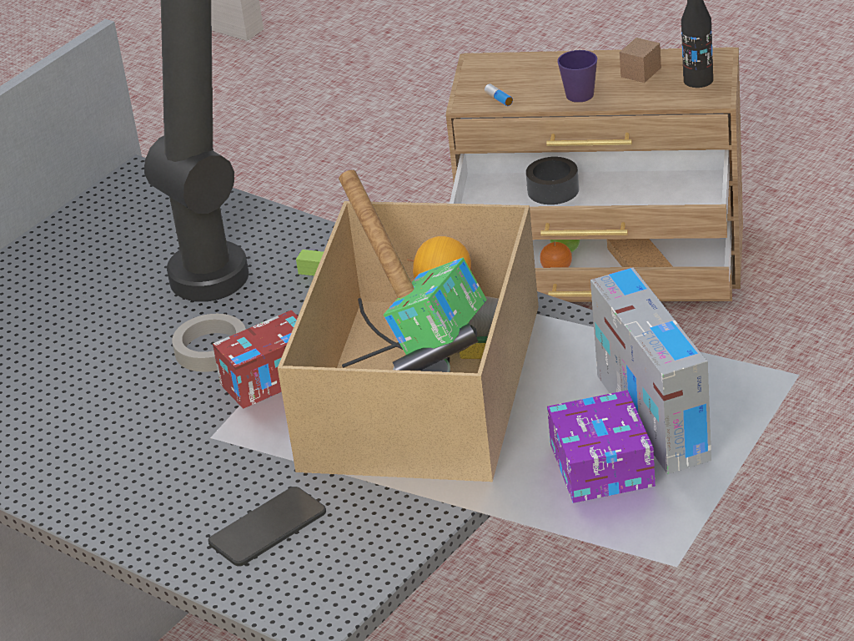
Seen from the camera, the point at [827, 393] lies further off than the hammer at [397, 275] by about 150 centimeters.
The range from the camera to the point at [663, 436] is 289 centimeters.
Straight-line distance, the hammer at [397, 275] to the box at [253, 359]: 24 centimeters.
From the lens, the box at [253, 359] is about 308 centimeters away.
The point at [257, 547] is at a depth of 287 centimeters.
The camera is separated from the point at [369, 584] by 280 centimeters.
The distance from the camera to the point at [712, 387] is 305 centimeters.
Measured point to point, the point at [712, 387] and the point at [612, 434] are 22 centimeters apart.
